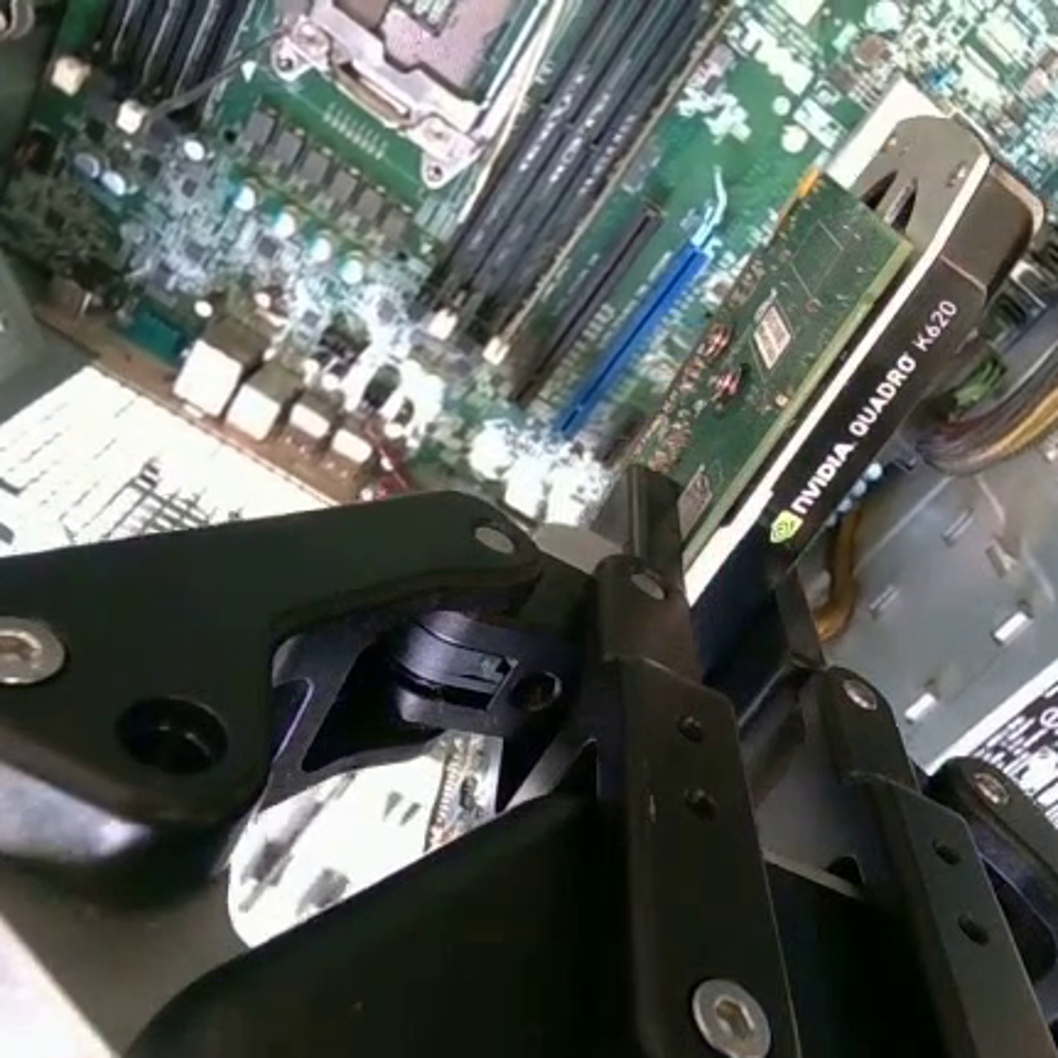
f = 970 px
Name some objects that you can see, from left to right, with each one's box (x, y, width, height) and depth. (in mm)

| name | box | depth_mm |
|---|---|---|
| black memory slot | [142, 0, 64, 101] | 312 |
| black memory slot | [434, 0, 199, 302] | 333 |
| black memory slot | [461, 5, 224, 314] | 313 |
| black memory slot | [476, 12, 224, 327] | 349 |
| black memory slot | [511, 206, 149, 201] | 349 |
| blue expansion slot | [557, 243, 152, 196] | 360 |

